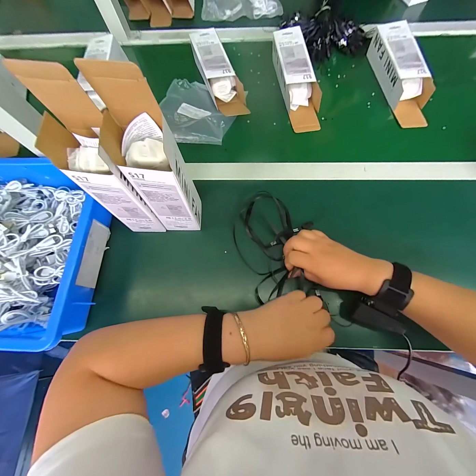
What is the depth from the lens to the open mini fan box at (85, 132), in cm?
27.2
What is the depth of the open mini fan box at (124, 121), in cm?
28.4
